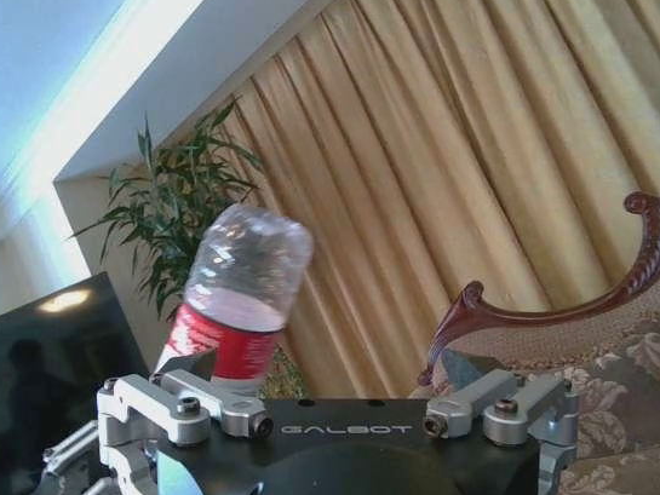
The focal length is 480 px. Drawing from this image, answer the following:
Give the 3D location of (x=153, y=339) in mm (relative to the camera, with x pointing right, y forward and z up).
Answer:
(-992, 2609, -516)

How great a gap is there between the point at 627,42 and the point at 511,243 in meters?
0.841

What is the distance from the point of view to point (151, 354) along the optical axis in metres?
2.550

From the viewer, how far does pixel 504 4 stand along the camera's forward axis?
1.937 metres

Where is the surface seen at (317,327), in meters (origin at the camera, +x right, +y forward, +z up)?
(-0.072, 2.748, -0.462)

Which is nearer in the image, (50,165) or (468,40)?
(468,40)

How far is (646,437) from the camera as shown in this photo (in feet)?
3.907

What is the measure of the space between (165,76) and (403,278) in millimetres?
1503

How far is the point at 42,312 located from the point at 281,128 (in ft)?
5.010

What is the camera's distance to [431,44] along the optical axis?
6.943 feet

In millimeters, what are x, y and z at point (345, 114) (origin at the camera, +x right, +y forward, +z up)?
(78, 2400, 674)

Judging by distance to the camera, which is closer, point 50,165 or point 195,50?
point 195,50

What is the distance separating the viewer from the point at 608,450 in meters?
1.232

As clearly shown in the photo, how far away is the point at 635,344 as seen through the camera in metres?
1.270

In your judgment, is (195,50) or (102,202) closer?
(195,50)

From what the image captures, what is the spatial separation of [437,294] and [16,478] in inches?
80.90

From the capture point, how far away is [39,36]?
190.1 cm

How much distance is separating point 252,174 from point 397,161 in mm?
905

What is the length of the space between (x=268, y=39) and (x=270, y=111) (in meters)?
0.426

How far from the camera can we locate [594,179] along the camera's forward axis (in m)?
1.894

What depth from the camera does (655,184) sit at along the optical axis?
1774 millimetres
